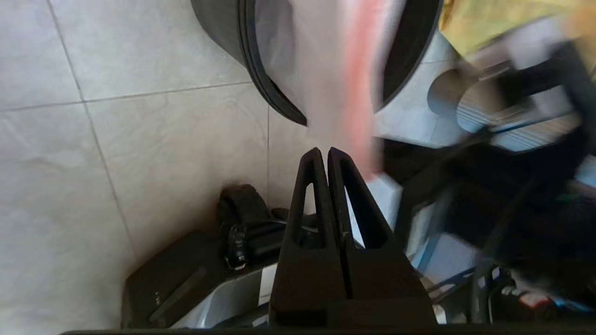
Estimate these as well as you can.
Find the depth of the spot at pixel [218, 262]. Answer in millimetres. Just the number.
460
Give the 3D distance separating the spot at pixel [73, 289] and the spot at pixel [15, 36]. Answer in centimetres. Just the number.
46
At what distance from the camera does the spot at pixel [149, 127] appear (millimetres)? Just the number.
516
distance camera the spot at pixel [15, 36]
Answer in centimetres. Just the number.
38
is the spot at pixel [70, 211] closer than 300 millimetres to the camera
no
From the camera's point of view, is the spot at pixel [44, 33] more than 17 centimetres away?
yes
